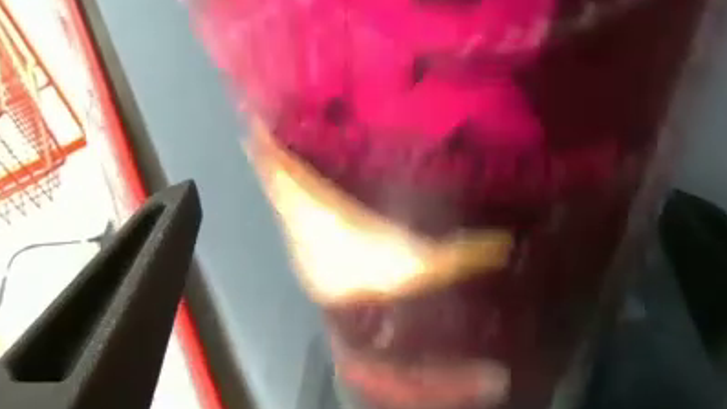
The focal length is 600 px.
Which is the more faraway one, point (x=251, y=178) or point (x=619, y=398)?
Answer:
Point (x=251, y=178)
Point (x=167, y=68) and point (x=268, y=252): which of them is farther from the lens?
Answer:
Point (x=167, y=68)
Tell me the distance between the camera and point (x=713, y=272).
Answer:
9.5 centimetres
Calculate the distance from point (x=163, y=274) to point (x=226, y=305).
Answer:
9.6 centimetres
How much distance lies between point (x=251, y=178) and point (x=619, y=398), point to point?
Answer:
14.9 centimetres
Of point (x=163, y=274) and point (x=226, y=305), which one is farther from the camera?
Answer:
Point (x=226, y=305)
Find the real distance, not the image one, between point (x=713, y=272) and point (x=167, y=68).
Answer:
25.3 centimetres
